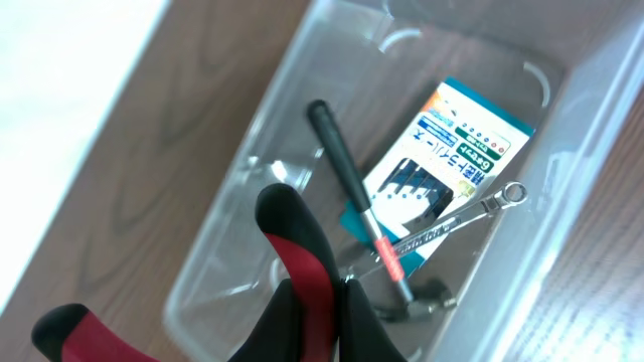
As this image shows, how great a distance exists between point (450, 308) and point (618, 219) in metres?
0.137

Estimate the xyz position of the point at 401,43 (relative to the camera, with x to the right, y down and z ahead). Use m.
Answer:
(0.073, -0.129, 0.305)

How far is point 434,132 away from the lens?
25.9 cm

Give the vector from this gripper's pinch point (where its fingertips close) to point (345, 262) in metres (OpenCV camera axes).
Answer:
(0.020, 0.038, 0.194)

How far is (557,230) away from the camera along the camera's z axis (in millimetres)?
245

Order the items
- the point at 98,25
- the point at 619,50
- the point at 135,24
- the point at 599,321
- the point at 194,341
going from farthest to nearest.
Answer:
the point at 135,24
the point at 98,25
the point at 194,341
the point at 619,50
the point at 599,321

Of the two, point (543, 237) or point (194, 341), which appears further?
point (194, 341)

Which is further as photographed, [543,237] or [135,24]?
[135,24]

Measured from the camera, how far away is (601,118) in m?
0.247

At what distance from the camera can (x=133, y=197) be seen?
379 mm

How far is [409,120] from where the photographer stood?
29.3 cm

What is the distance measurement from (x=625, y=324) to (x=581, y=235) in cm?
6.3

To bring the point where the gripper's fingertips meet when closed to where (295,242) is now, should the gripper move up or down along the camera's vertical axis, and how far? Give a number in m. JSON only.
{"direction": "up", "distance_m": 0.019}

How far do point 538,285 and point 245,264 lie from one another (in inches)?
9.91

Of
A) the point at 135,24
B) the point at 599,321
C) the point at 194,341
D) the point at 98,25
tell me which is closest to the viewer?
the point at 599,321

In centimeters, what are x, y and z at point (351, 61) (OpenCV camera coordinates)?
(2.7, -11.7, 31.8)

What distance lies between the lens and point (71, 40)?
0.337m

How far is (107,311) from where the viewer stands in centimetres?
36.8

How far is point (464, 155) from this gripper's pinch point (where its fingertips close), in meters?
0.194

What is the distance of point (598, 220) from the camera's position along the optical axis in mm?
238

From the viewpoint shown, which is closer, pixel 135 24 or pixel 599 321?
pixel 599 321

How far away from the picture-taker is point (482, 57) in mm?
281

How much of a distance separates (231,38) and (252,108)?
0.301 ft

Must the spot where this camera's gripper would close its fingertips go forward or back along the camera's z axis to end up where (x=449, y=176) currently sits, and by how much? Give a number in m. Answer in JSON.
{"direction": "forward", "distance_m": 0.154}

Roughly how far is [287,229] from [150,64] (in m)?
0.416

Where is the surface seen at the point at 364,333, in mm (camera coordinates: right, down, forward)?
(8, 29, 63)

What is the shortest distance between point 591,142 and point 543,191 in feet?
0.166
